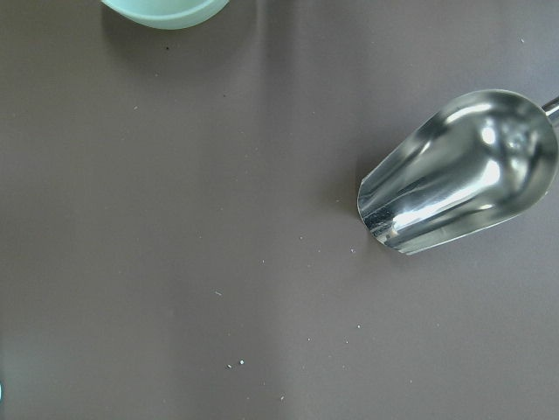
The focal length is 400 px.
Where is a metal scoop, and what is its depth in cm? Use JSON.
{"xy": [478, 164], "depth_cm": 30.9}
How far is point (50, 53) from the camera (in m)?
0.355
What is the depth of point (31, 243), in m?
0.351
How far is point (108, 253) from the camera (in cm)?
34.8
